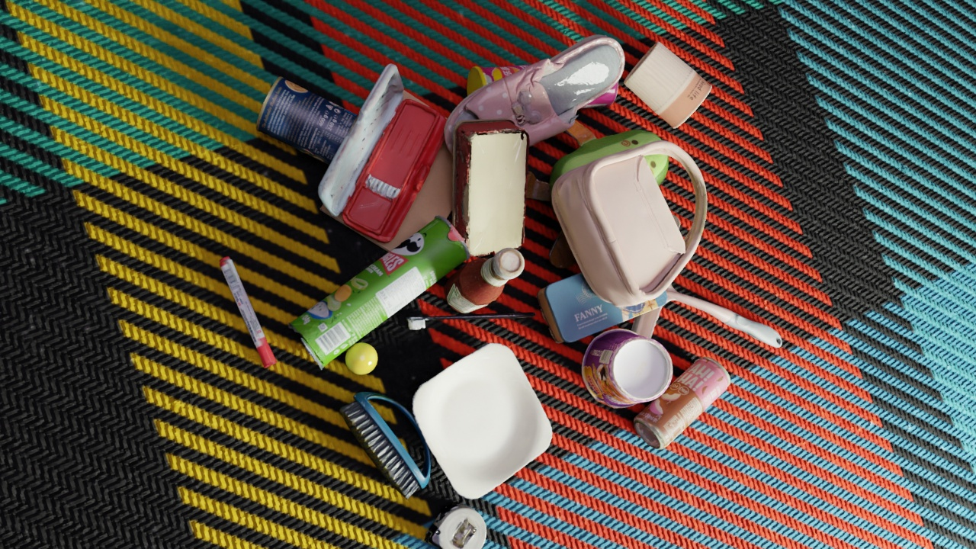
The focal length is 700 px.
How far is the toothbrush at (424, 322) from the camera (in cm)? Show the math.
Edge pixels: (407, 323), (531, 317)
True size across the view ≈ 16.9 cm
Size in the image = √((531 - 407)² + (323 - 317)²) = 124 px
Depth = focal length · true size / size in the image = 700 · 16.9 / 124 = 95.4 cm
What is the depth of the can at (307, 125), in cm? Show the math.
Edge pixels: (264, 100), (344, 140)
True size across the view ≈ 11.4 cm
Size in the image = √((344 - 264)² + (140 - 100)²) = 89 px
Depth = focal length · true size / size in the image = 700 · 11.4 / 89 = 89.7 cm
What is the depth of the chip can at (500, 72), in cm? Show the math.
Edge pixels: (467, 77), (617, 93)
True size across the view ≈ 21.7 cm
Size in the image = √((617 - 467)² + (93 - 77)²) = 151 px
Depth = focal length · true size / size in the image = 700 · 21.7 / 151 = 100.6 cm
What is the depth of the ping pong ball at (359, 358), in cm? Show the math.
Edge pixels: (344, 358), (378, 358)
True size across the view ≈ 4.2 cm
Size in the image = 378 - 344 = 34 px
Depth = focal length · true size / size in the image = 700 · 4.2 / 34 = 86.5 cm
